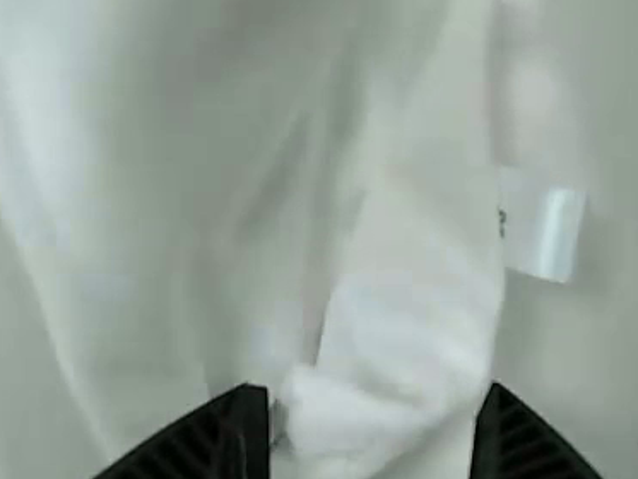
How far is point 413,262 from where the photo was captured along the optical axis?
0.142 metres

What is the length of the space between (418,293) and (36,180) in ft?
0.237

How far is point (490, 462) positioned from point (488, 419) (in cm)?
1.1

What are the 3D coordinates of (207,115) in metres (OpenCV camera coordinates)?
(-0.020, -0.022, 0.139)

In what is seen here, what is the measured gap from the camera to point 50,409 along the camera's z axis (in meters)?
0.149

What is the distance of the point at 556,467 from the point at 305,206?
0.063 meters

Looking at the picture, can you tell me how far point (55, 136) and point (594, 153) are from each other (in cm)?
9.5

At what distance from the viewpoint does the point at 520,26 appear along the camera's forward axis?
0.434 feet

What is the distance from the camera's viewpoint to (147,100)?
0.136 m

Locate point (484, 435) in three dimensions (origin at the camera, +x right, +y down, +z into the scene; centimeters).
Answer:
(2.6, 3.1, 12.2)

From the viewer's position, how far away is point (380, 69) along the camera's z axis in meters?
0.138

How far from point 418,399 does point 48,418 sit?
7.2cm

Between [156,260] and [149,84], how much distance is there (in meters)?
0.032

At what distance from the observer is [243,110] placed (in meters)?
0.139

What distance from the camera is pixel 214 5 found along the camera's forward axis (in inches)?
5.19

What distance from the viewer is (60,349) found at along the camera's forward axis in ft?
0.483

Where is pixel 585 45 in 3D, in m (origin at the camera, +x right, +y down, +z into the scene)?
(0.044, -0.032, 0.133)

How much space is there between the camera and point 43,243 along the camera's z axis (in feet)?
0.468
